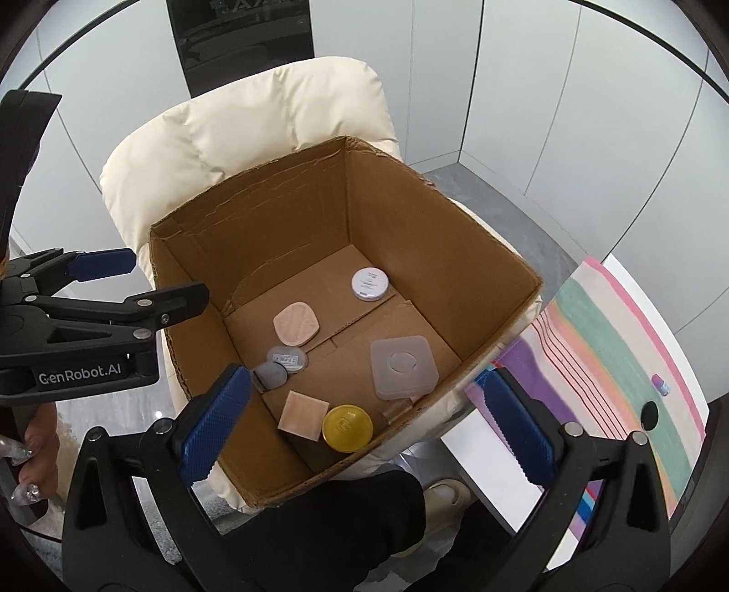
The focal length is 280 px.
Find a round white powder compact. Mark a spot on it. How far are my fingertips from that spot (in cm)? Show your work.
Where the fingertips would meet: at (367, 365), depth ≈ 12.9 cm
Round white powder compact: at (370, 282), depth ≈ 43.4 cm
Forward = object depth - fingertip depth = 43.4 - 12.9 = 30.5 cm
Right of the fingertips ≈ 0.7 cm
Down from the fingertips ≈ -4.4 cm
Total distance = sqrt(forward^2 + right^2 + down^2) = sqrt(30.5^2 + 0.7^2 + (-4.4)^2) = 30.8 cm
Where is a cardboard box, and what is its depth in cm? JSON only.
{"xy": [284, 231], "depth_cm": 39.2}
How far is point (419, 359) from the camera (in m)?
0.35
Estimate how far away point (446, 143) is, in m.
1.21
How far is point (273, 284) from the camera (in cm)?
44.9
